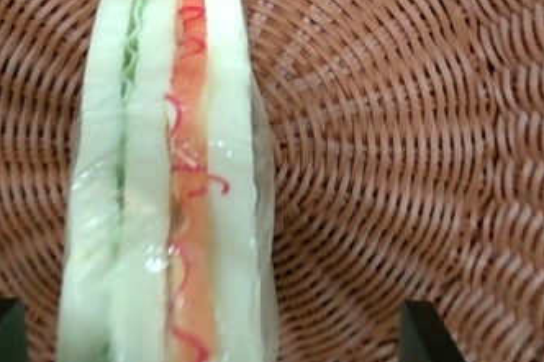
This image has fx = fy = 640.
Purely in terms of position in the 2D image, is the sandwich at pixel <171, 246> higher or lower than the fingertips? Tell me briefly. The sandwich at pixel <171, 246> is higher in the 2D image.
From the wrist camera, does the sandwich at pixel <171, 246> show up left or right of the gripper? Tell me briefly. From the hand's current position, the sandwich at pixel <171, 246> is to the left.
